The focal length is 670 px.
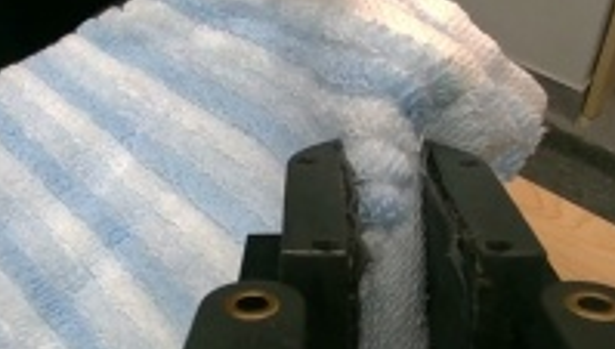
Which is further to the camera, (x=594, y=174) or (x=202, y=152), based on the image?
(x=594, y=174)

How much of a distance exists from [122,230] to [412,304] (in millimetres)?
60

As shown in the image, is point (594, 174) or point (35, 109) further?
point (594, 174)

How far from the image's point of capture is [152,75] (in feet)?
0.528

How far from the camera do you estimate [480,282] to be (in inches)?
2.94

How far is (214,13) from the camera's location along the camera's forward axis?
6.77 inches

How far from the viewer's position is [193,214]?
4.98 inches

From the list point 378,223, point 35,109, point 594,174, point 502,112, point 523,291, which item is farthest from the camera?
point 594,174

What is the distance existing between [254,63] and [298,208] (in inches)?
2.98

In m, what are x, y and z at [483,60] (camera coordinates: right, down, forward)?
(0.036, -0.023, 0.134)

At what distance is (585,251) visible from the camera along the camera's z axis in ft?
1.309

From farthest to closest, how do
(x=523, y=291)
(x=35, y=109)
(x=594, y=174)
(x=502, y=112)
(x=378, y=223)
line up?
(x=594, y=174) → (x=35, y=109) → (x=502, y=112) → (x=378, y=223) → (x=523, y=291)

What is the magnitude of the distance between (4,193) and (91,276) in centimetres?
3.0

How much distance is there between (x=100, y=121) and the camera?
0.150m

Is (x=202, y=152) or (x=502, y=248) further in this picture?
(x=202, y=152)

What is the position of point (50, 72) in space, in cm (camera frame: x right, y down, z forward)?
(-6.2, -2.5, 16.3)

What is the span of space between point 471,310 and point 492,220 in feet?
0.041

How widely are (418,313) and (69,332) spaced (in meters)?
0.058

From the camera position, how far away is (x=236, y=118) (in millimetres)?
143

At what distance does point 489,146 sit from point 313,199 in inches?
2.18

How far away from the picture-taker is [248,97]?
0.481ft

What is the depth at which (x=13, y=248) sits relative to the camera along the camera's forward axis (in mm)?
126

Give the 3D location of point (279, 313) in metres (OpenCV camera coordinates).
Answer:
(-0.003, 0.014, 0.068)
